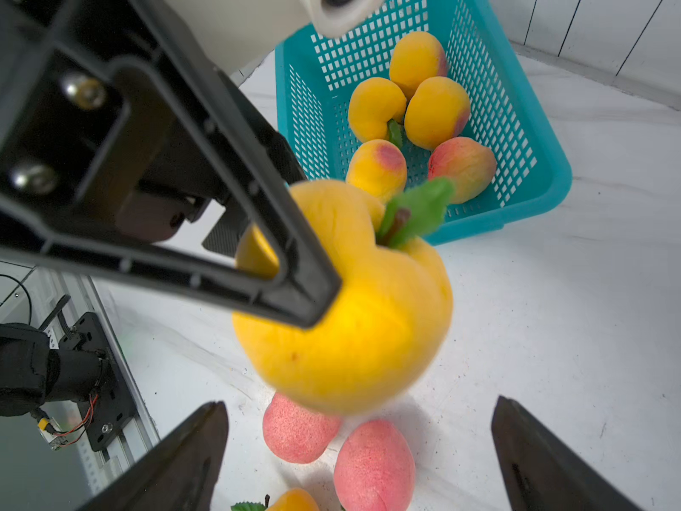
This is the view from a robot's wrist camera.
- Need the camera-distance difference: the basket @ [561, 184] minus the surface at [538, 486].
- Depth difference is 15.2 cm.
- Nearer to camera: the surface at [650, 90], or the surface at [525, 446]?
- The surface at [525, 446] is the nearer one.
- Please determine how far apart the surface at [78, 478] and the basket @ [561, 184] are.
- Approximately 65.4 cm.
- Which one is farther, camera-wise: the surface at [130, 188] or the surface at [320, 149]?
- The surface at [320, 149], I'd say.
